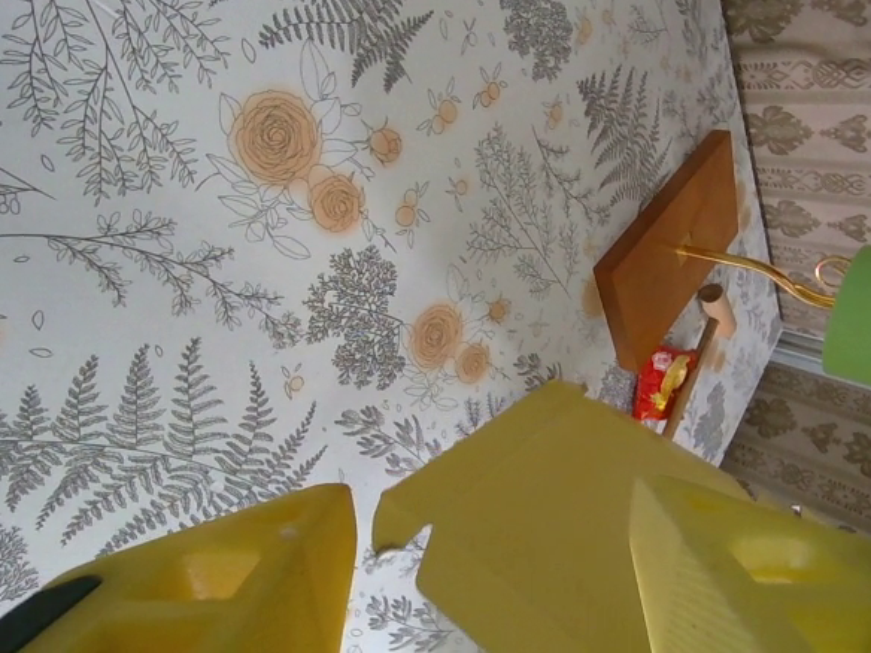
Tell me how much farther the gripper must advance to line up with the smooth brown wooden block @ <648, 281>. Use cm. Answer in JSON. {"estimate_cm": 37.6}
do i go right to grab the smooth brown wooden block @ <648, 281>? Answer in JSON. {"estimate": true}
